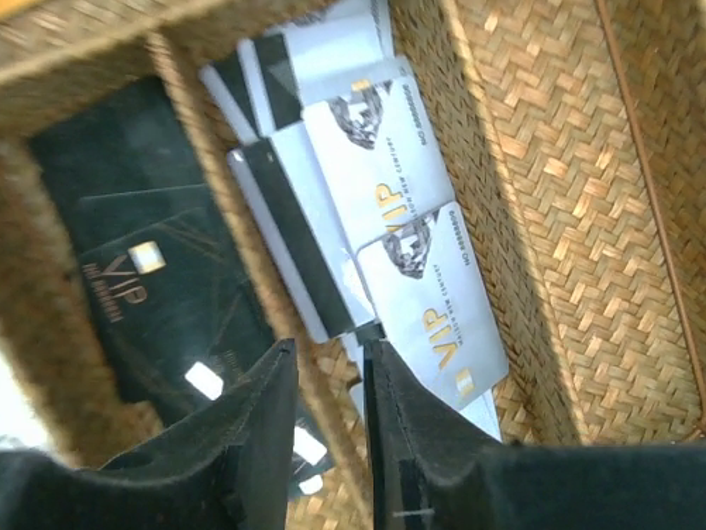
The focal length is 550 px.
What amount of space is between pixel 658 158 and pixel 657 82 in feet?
0.110

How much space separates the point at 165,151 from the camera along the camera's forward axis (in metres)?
0.212

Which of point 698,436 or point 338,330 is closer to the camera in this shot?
point 338,330

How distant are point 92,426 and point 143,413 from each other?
29 millimetres

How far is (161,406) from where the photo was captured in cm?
23.0

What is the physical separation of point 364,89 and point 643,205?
13.5 centimetres

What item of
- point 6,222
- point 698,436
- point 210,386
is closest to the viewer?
point 6,222

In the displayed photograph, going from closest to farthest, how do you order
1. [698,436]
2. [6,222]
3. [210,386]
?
[6,222] < [210,386] < [698,436]

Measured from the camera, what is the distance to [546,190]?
0.239 metres

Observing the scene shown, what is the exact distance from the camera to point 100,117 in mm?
208

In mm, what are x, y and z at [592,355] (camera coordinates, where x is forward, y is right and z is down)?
(257, 112, 43)

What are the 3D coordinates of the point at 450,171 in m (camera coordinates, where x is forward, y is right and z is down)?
(0.230, 0.040, -0.039)

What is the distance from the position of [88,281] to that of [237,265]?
59 millimetres

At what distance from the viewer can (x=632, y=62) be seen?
22.4 cm

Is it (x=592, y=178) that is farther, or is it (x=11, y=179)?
(x=592, y=178)

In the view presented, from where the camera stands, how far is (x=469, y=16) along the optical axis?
8.72 inches

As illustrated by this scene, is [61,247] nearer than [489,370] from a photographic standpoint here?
Yes

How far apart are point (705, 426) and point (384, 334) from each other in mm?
168

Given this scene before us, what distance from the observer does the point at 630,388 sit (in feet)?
0.862

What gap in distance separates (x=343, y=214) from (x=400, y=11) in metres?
0.079

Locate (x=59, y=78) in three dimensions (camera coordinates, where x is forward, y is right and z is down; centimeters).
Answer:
(17.3, -9.1, -5.8)

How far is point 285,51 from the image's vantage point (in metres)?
0.211

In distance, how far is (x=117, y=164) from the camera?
21.1 centimetres
